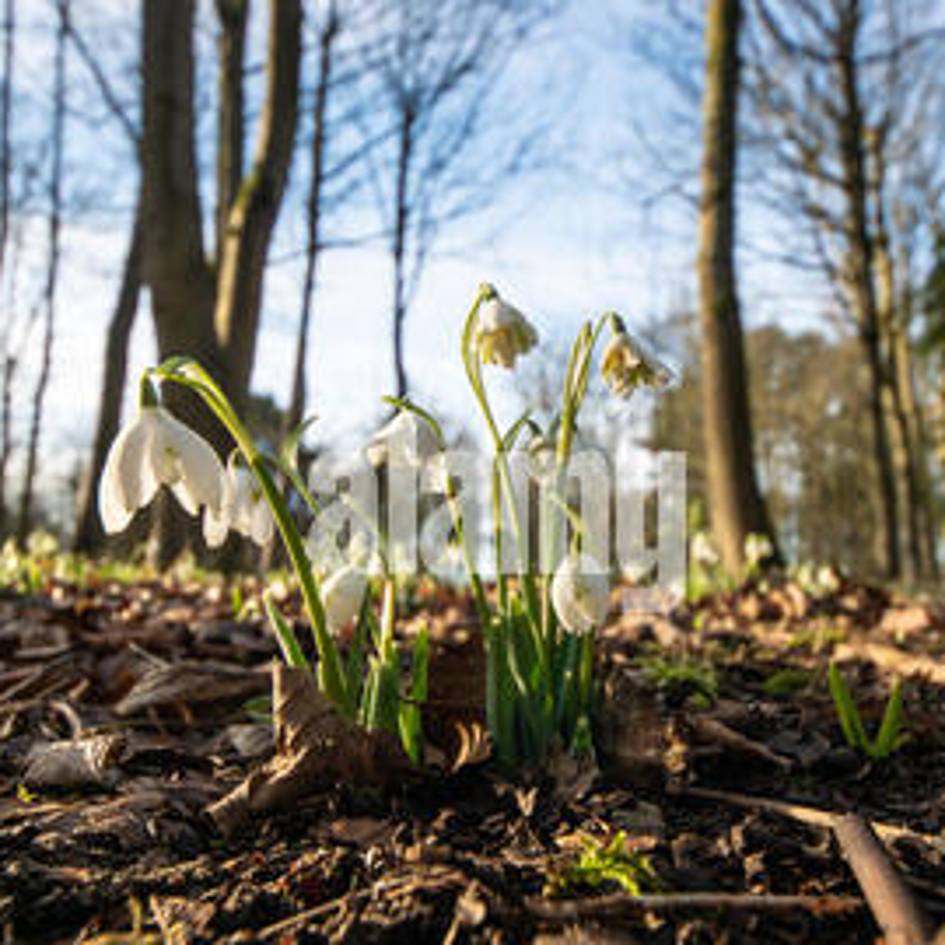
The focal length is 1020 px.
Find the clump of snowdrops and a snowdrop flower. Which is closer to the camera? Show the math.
Clump of snowdrops: at (365, 572), depth ≈ 27.3 cm
Snowdrop flower: at (159, 467), depth ≈ 24.2 cm
Depths: 24.2 < 27.3
Closer to the camera: snowdrop flower
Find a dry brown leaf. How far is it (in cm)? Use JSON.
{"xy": [309, 754], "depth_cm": 25.8}
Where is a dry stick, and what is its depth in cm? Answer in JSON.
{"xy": [684, 904], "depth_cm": 20.6}
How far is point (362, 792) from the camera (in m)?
0.265
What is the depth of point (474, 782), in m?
0.280
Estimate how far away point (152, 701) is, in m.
0.345
